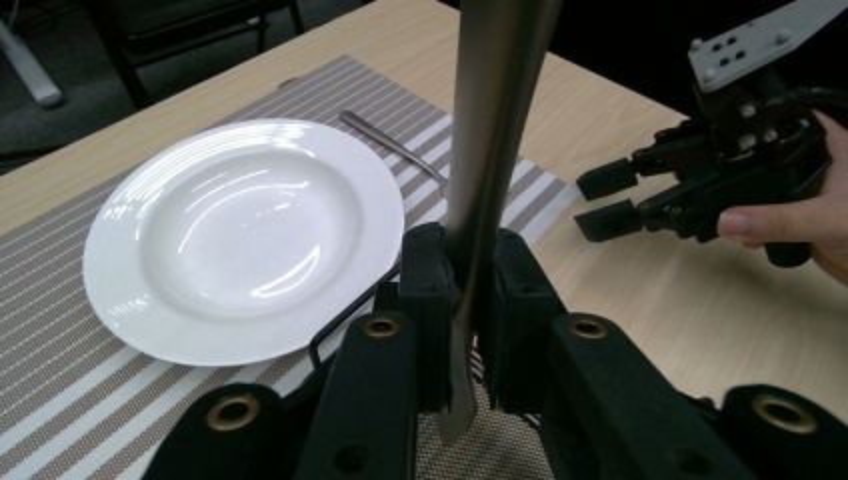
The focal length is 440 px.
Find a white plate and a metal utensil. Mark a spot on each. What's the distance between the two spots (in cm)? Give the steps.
White plate: pixel (245, 235), depth ≈ 32.6 cm
Metal utensil: pixel (351, 119), depth ≈ 41.6 cm
Offset across the image ≈ 12.9 cm
Depth offset = 41.6 - 32.6 = 9.0 cm
Straight-line distance = sqrt(offset across the image^2 + depth offset^2) = sqrt(12.9^2 + 9.0^2) = 15.7 cm
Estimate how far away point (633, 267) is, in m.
0.332
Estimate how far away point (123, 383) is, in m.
0.265
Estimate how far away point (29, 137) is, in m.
1.272
